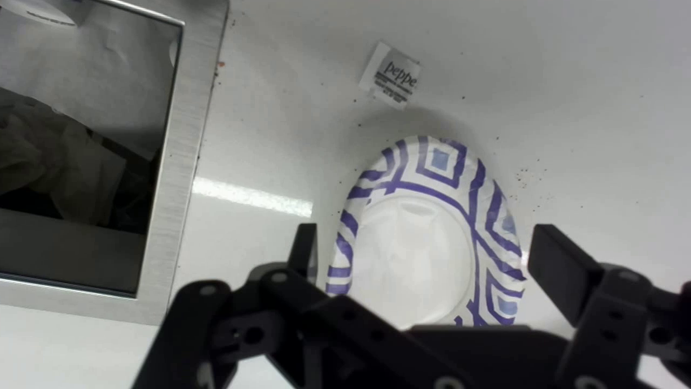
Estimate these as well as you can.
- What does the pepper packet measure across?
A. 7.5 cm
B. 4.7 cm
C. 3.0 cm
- C. 3.0 cm
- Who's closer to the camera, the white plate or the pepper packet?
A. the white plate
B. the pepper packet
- B. the pepper packet
